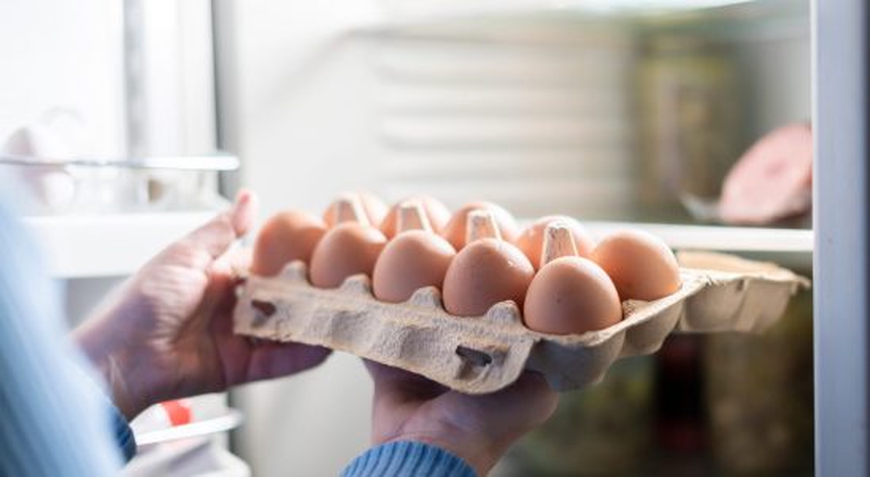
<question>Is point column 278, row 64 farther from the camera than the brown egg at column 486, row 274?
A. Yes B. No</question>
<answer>A. Yes</answer>
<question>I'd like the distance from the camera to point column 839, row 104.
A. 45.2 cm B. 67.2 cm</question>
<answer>B. 67.2 cm</answer>
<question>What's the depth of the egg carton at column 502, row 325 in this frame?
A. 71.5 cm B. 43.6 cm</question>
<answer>A. 71.5 cm</answer>
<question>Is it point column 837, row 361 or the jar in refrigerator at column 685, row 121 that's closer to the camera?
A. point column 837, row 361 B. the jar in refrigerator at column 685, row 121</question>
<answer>A. point column 837, row 361</answer>
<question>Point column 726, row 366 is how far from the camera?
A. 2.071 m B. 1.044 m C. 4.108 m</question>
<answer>B. 1.044 m</answer>
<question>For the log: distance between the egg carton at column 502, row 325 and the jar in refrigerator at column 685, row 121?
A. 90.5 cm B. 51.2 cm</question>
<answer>B. 51.2 cm</answer>
